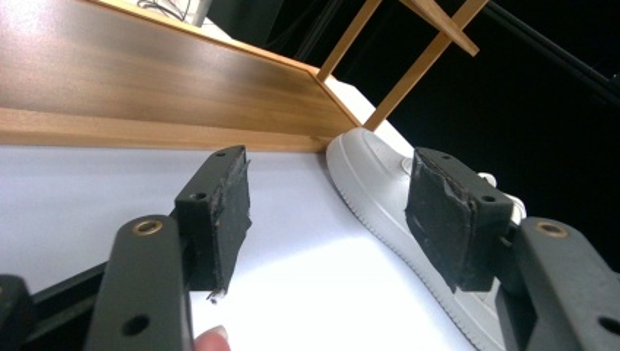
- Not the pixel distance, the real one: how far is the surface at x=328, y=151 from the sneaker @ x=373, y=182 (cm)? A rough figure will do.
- Roughly 7 centimetres.
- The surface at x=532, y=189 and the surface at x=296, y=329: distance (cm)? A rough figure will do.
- Roughly 117 centimetres.
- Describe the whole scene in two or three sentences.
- Two dark gripper jaws with worn pads reach in over a bright white surface, and a fingertip shows at the bottom edge. A white shoe sits on the right, with its toe near a brown wooden board. Wooden bars rise behind it against a dark background.
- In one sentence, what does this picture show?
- A robot gripper's two dark jaws are open above a white surface, with a white shoe beside a wooden structure.
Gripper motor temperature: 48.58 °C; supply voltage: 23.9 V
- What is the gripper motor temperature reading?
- 48.58 °C
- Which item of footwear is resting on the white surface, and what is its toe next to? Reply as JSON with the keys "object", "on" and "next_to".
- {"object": "white shoe", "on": "white surface", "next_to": "wooden board"}
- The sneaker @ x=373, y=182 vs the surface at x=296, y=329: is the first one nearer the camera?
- No
